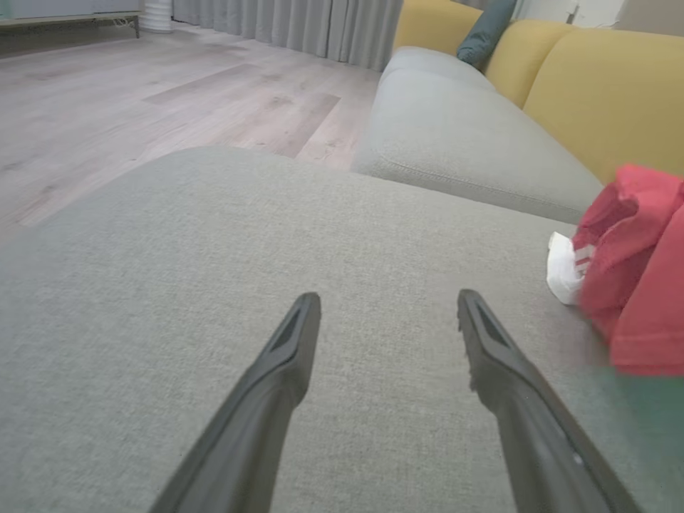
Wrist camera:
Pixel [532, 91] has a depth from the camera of 1364 mm.
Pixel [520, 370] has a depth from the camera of 68 mm.
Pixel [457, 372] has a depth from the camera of 207 mm.
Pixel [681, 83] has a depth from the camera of 617 mm.
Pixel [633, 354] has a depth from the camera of 182 mm.
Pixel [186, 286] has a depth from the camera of 243 mm.
